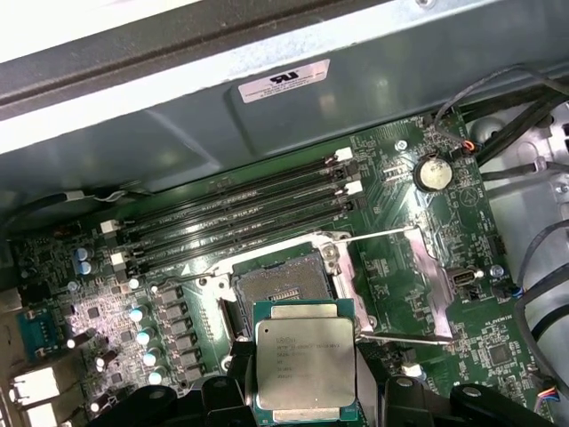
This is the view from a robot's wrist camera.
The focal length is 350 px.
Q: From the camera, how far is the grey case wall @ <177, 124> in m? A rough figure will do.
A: 0.13 m
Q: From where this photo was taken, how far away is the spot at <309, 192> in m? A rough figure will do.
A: 0.22 m
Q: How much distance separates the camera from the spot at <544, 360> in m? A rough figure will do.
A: 0.22 m
